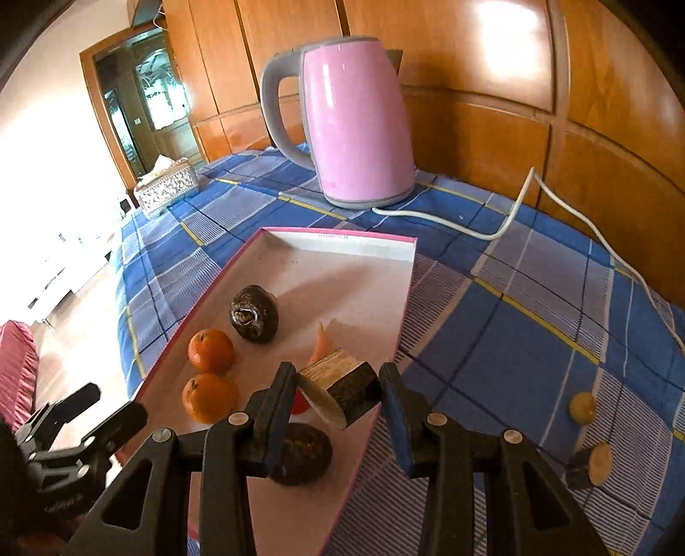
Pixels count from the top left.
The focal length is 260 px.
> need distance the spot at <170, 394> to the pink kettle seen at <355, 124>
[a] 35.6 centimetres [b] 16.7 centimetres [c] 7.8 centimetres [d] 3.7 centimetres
[a] 35.6 centimetres
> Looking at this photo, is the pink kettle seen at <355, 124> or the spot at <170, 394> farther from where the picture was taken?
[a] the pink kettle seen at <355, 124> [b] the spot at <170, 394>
[a] the pink kettle seen at <355, 124>
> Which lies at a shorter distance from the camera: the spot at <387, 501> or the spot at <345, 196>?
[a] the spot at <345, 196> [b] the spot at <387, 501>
[b] the spot at <387, 501>
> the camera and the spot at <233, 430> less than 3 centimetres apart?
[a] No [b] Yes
[a] No
